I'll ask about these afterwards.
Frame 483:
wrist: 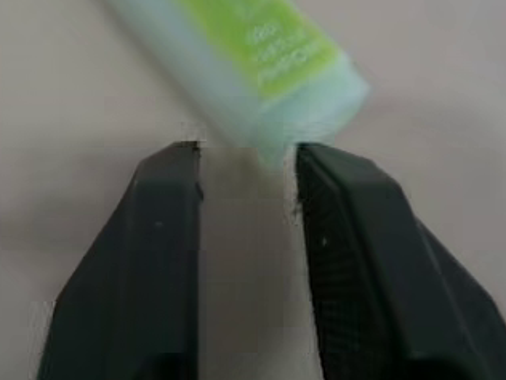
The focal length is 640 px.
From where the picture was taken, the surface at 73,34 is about 11.8 cm away.
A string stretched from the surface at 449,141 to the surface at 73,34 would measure 7.4 cm.
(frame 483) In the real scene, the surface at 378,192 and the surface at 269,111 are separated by 3.0 cm, point to point.
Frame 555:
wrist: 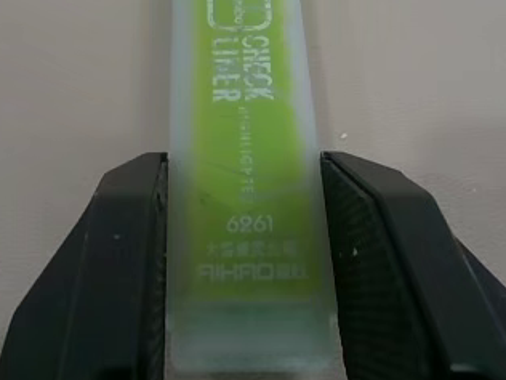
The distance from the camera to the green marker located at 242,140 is 9.9 cm.
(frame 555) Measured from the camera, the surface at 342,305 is 8.8 cm away.
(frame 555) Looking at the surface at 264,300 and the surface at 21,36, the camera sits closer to the surface at 264,300.
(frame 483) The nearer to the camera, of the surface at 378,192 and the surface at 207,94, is the surface at 378,192.
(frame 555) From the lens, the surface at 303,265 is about 9.0 cm away.
